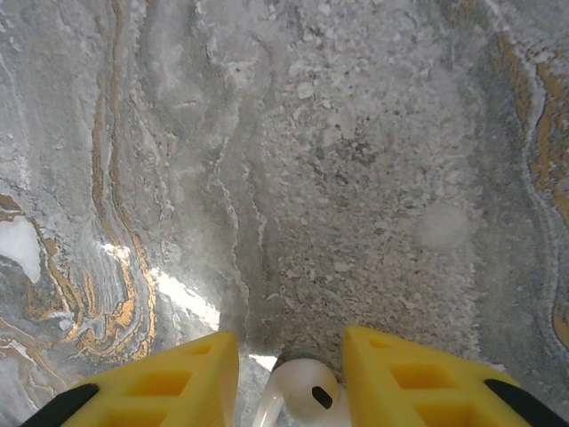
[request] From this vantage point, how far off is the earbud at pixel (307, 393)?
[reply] 9.1 cm.
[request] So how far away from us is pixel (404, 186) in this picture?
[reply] 8.5 cm.
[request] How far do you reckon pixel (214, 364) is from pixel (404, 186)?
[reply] 5.9 cm.
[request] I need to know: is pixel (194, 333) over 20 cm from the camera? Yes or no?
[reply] No.
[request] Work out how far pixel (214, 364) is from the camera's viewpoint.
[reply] 7.1 cm.
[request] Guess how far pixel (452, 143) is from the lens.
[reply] 8.1 cm.
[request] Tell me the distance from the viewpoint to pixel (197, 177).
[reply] 9.5 cm.
